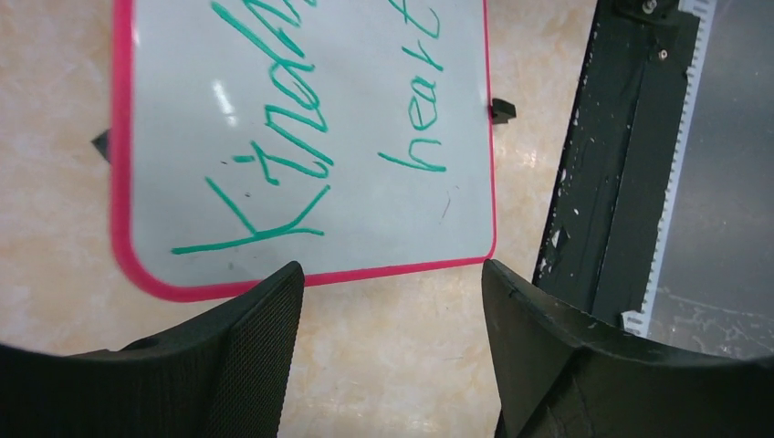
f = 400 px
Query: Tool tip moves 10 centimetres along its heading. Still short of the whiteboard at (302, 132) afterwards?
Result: No.
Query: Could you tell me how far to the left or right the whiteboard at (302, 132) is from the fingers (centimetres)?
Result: Left 4.4 centimetres.
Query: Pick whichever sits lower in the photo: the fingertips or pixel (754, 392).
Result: Pixel (754, 392).
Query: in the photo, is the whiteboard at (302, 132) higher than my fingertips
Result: Yes.
